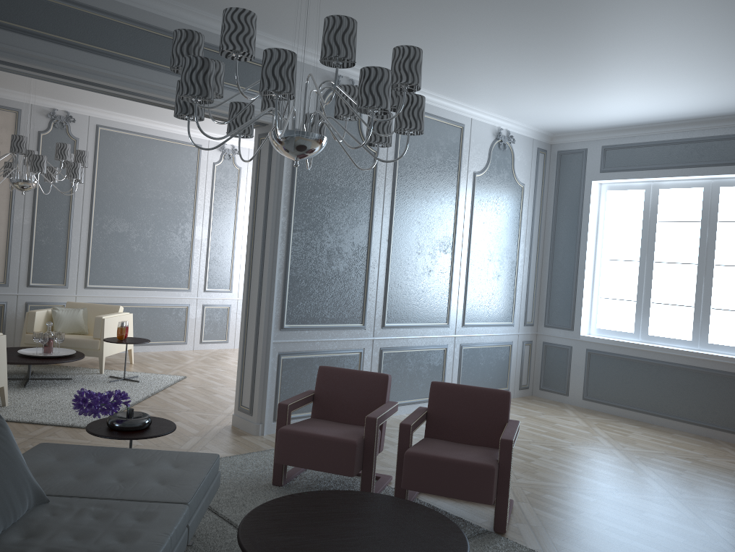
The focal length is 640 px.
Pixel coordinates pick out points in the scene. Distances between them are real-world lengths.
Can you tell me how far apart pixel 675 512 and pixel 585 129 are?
390 cm

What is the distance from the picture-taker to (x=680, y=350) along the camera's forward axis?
5708mm

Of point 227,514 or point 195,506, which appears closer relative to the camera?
point 195,506

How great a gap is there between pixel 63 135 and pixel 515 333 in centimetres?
525

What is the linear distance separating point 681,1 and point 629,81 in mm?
1423

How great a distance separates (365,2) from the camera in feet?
11.9

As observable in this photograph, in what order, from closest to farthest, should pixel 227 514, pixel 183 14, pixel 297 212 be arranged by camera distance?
pixel 227 514
pixel 183 14
pixel 297 212

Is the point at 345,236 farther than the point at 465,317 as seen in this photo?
No

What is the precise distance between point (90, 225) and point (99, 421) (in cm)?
457

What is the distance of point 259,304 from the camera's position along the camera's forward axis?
454 cm

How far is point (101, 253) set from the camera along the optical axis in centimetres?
728

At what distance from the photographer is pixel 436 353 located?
573 centimetres

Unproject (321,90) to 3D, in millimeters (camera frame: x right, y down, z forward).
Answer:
(-185, -739, 2547)

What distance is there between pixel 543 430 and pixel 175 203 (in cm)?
504

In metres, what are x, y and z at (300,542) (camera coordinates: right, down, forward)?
(-0.24, 0.97, 2.34)

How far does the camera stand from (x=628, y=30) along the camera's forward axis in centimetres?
375

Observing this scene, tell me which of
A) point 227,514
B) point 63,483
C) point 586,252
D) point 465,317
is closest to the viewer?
point 63,483

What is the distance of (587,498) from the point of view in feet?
12.3

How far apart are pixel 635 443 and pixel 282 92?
434cm

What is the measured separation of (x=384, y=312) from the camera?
5256 millimetres

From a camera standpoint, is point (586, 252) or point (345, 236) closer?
point (345, 236)

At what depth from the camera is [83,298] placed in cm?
717

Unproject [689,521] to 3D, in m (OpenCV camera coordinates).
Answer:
(1.74, 1.33, 3.50)
